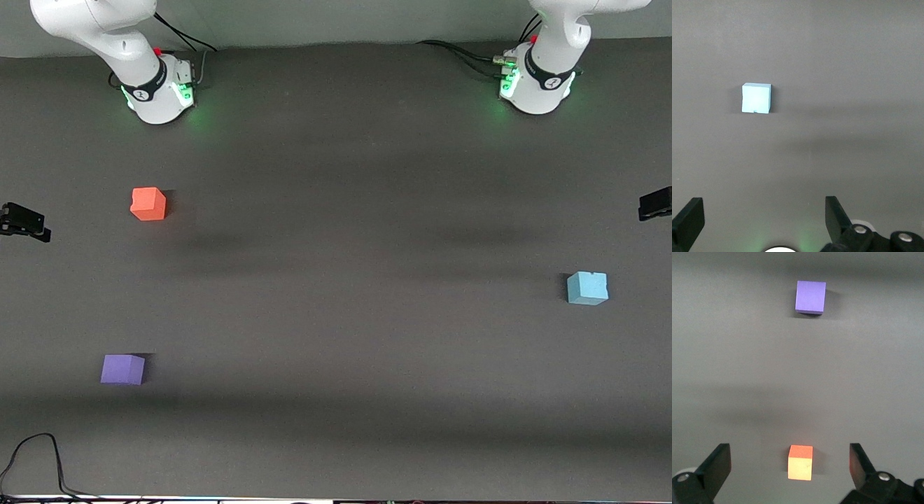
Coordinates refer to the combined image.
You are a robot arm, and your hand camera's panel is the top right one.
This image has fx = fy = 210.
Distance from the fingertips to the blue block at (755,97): 34 centimetres.
